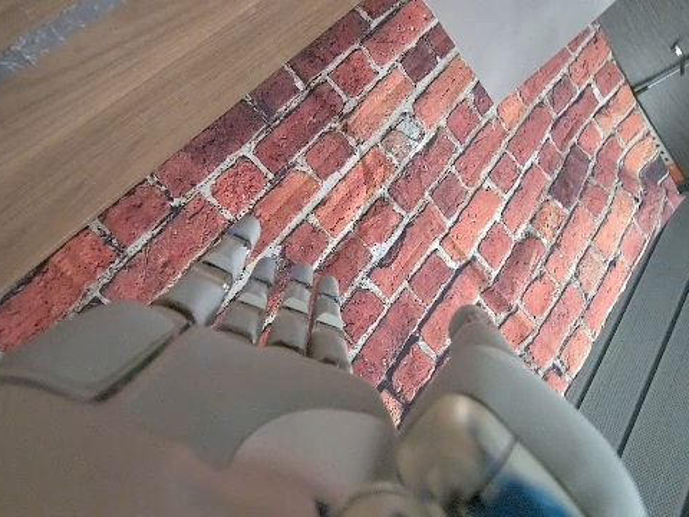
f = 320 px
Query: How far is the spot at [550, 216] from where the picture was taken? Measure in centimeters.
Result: About 72.4 centimeters from the camera.
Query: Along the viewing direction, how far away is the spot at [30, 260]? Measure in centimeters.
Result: 37.8 centimeters.
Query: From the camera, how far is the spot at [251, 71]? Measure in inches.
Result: Depth: 18.9 inches.
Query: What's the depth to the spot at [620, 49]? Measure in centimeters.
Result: Somewhere near 164.9 centimeters.
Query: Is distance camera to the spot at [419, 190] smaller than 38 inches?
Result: Yes
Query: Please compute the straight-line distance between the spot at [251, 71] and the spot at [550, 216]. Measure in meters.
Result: Looks like 0.657 meters.
